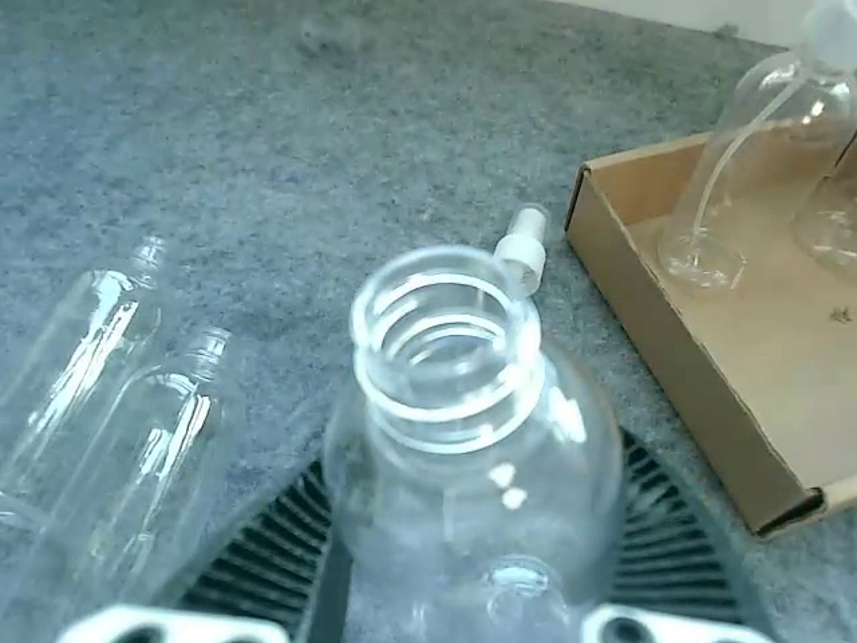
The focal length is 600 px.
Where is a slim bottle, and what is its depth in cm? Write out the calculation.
Position in the image: (131, 512)
Edges: (77, 617), (226, 330)
Span in the image = √((226 − 77)² + (617 − 330)²) = 323 px
True span ≈ 11.0 cm
Depth = focal length × true span ÷ span in the image = 600 × 11.0 ÷ 323 = 20.4 cm
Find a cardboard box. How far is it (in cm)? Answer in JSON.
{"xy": [754, 362], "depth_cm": 24.6}
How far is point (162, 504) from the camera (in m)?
0.207
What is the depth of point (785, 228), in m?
0.288
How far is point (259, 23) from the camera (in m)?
0.389
